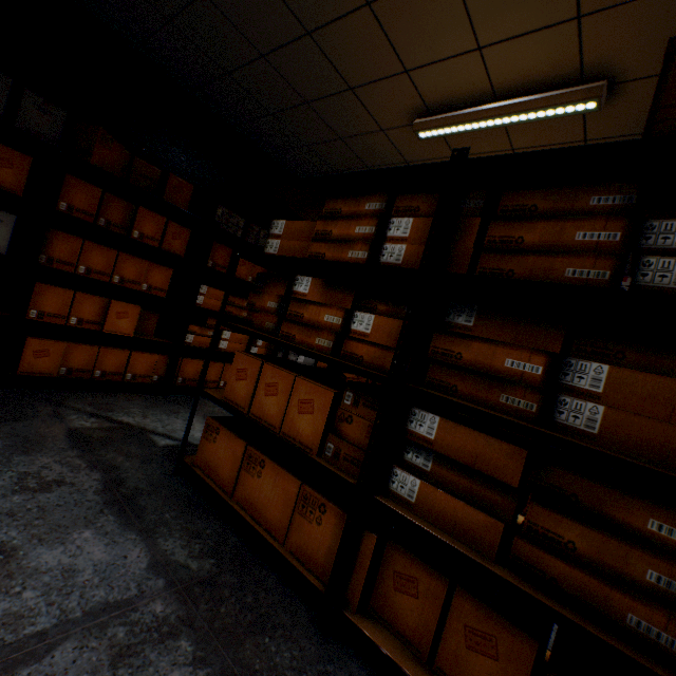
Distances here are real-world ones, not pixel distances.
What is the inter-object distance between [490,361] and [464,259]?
0.38 metres

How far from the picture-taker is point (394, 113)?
2793 mm

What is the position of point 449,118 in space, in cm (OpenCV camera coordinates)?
(85, -166, 256)

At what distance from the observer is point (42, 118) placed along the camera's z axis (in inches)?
93.4

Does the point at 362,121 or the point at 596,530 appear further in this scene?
the point at 362,121

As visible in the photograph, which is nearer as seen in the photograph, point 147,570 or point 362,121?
point 147,570

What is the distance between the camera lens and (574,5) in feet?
5.51

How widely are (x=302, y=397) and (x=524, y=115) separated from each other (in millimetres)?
2398

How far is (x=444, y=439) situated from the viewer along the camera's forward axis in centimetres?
114

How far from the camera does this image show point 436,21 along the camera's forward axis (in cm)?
195

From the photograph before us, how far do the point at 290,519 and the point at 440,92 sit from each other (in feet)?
9.50

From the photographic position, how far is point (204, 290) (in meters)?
3.54

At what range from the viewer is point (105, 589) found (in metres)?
1.15

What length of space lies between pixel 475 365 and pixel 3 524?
1.86 metres

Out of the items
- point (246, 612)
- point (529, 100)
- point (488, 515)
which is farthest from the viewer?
point (529, 100)

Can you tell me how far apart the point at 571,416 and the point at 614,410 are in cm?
10

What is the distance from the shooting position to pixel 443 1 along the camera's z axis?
183 centimetres

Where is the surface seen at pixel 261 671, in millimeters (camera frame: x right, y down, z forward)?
(-234, 1017, 1031)

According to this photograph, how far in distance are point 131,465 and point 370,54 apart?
3.04 metres

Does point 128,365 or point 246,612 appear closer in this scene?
point 246,612

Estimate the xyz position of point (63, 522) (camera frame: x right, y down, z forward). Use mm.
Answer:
(-1128, 758, 1391)

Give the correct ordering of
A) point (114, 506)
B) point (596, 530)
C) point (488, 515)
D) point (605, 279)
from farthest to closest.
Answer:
1. point (114, 506)
2. point (488, 515)
3. point (605, 279)
4. point (596, 530)

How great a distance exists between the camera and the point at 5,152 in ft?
7.40
